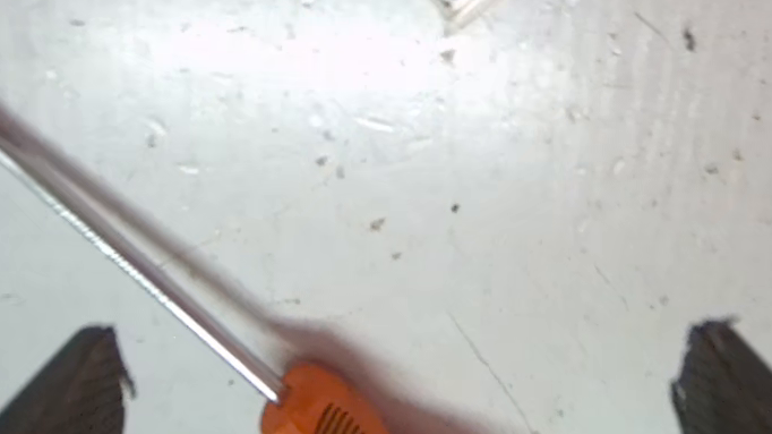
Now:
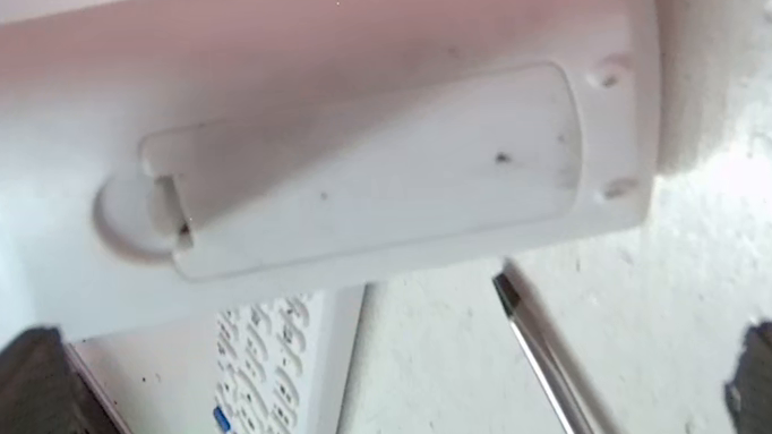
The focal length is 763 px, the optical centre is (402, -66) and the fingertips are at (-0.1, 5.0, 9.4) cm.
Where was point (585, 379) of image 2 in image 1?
[57, 153]
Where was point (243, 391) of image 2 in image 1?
out of view
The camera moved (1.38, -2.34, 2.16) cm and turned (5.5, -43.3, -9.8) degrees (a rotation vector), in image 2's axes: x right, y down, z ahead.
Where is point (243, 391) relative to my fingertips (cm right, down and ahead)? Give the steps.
Same point in image 1: out of view, so can't triangulate
Depth by eye ≈ 23.4 cm
Right of the camera ≈ -4.8 cm
Down from the camera ≈ 13.1 cm
Offset = (right, down, depth) - fingertips = (-4.8, 13.1, 23.4) - (-0.1, 5.0, 9.4) = (-4.7, 8.1, 14.0) cm
Between the fingers? no
